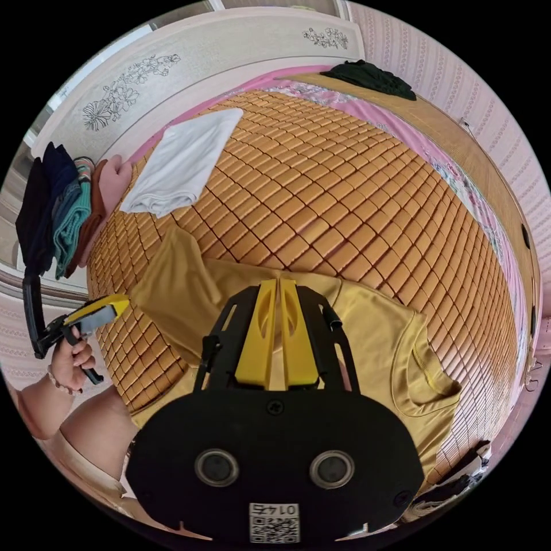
I want to know how far the spot at pixel 176,248 is from the camera. No need to be exact.
about 207 mm
how far away is the spot at pixel 298,220 from the camera in this shot
No need to be exact.
about 191 mm
I'm wondering how far the spot at pixel 361,328 is from the spot at pixel 337,288. No need to be exact.
about 53 mm
Give the depth of the spot at pixel 361,328 relative to the camera. No need to be exact.
about 159 mm
What distance separates the spot at pixel 337,288 from the camera? No need to be exact.
about 162 mm
Distance of the spot at pixel 330,203 from the lens? No need to be exact.
about 191 mm
What's the depth of the spot at pixel 179,315 in this frame? No need to be exact.
about 185 mm
Q: distance between the spot at pixel 179,315 and the spot at pixel 148,331? No need to be exact.
about 70 mm
